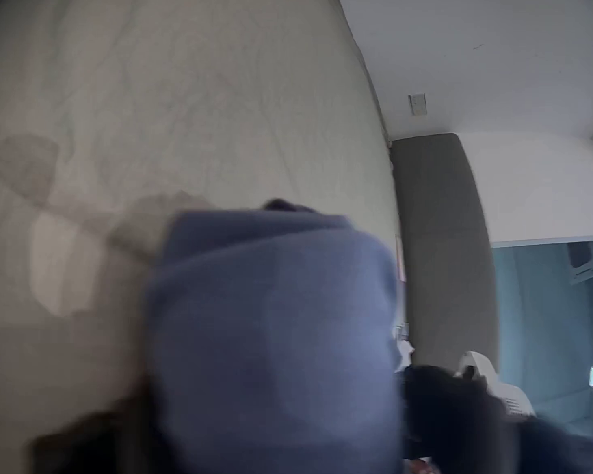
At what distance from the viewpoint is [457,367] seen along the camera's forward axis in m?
0.783

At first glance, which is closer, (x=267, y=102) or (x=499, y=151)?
(x=267, y=102)

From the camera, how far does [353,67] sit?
1.847 feet

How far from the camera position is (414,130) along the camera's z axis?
4.442 feet

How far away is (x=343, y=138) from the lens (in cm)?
32.8

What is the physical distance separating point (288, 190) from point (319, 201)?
0.057 metres

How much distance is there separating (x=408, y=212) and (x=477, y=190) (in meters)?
0.449

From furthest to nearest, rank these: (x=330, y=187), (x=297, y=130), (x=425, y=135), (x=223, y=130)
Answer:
(x=425, y=135)
(x=330, y=187)
(x=297, y=130)
(x=223, y=130)

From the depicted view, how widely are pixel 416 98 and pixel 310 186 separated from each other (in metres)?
1.403

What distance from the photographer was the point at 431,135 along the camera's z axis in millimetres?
1300

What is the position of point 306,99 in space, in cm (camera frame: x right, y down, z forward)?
(0.8, -14.4, 21.5)

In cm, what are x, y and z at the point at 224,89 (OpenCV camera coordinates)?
(-4.1, -8.3, 11.0)

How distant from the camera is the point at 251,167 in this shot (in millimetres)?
129

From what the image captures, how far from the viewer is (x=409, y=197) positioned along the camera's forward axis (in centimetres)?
123.3

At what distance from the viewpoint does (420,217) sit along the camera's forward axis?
1158 millimetres

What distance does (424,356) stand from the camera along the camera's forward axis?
88.9 cm

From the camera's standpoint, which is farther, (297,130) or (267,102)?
(297,130)

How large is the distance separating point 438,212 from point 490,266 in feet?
1.350

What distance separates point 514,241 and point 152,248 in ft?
4.877

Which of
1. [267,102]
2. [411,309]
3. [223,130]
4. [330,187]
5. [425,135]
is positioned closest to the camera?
[223,130]

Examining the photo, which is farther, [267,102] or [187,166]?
[267,102]

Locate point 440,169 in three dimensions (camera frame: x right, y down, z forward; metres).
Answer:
(0.856, -0.437, 1.193)

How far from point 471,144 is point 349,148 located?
1461 millimetres
